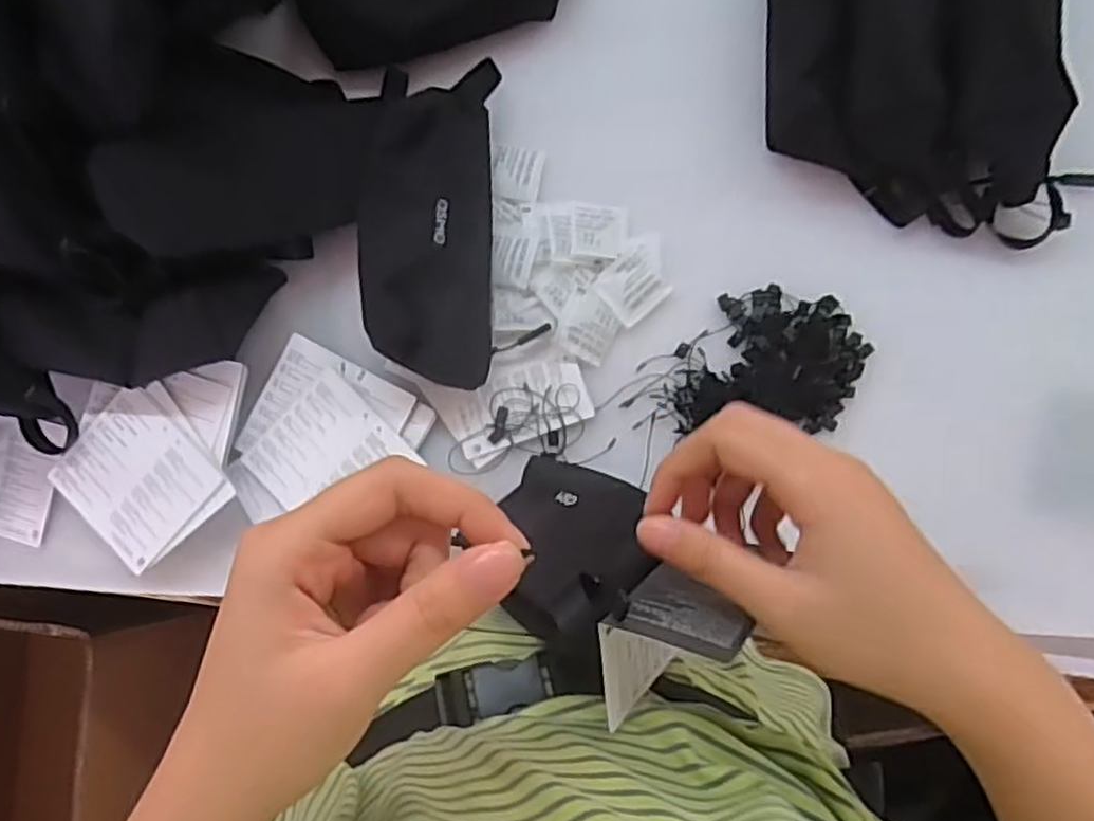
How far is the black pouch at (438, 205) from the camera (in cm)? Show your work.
Edges: (482, 60), (471, 390)
True size ≈ 21.2 cm
Size in the image = √((482 − 471)² + (390 − 60)²) = 330 px
Focal length ≈ 790 px
Distance = focal length × true size / size in the image = 790 × 21.2 / 330 = 50.8 cm
